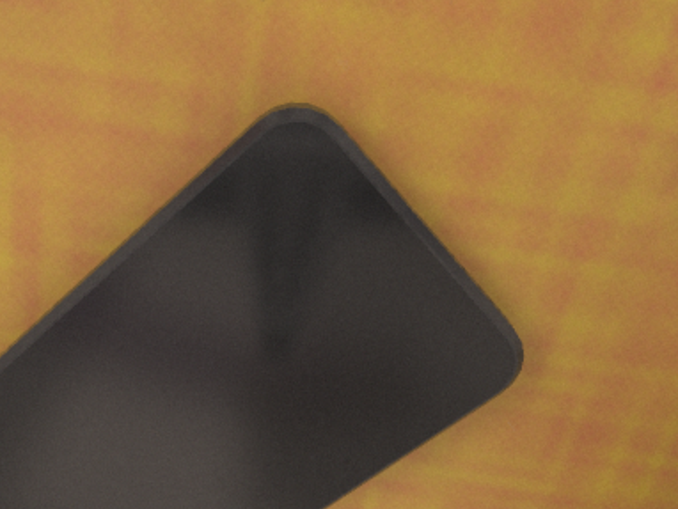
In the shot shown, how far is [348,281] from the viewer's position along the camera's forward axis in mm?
121

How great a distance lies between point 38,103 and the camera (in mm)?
115

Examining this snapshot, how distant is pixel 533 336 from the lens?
137mm

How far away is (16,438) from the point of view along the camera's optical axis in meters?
0.130

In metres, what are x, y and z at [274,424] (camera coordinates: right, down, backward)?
(-0.013, 0.033, -0.132)

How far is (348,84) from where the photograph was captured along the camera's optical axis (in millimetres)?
118

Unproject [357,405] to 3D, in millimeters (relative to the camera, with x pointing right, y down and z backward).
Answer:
(3, 29, -131)

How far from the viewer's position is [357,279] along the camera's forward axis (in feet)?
0.399

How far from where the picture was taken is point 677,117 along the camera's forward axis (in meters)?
0.123

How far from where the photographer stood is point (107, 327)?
122mm
